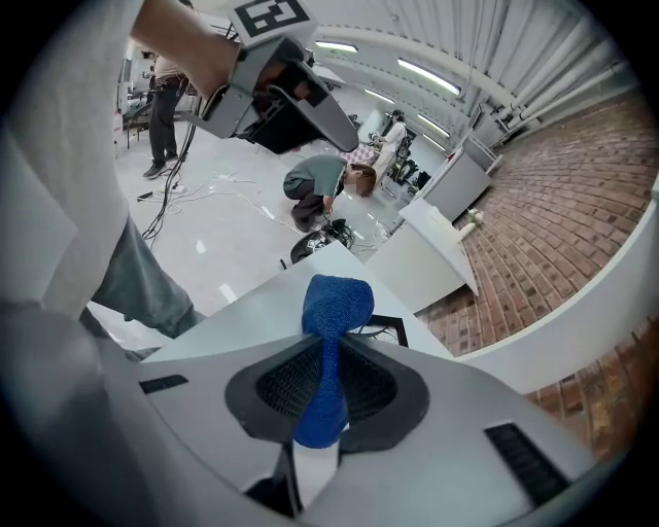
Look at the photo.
Which is at less depth: the spot at x=335, y=256 or the spot at x=462, y=210?

The spot at x=335, y=256.

How far off is the spot at x=377, y=260 from whoever took this picture?

93.2 cm.

What's the distance from my viewpoint to the spot at x=346, y=288?

11.6 cm.

Please determine whether the spot at x=373, y=155 is closer to the camera than the spot at x=186, y=269.

No.

